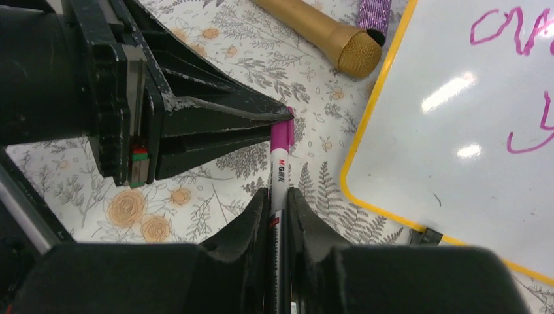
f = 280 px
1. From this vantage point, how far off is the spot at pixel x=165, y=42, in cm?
15.7
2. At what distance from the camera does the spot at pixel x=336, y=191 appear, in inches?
11.0
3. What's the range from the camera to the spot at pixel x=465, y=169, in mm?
212
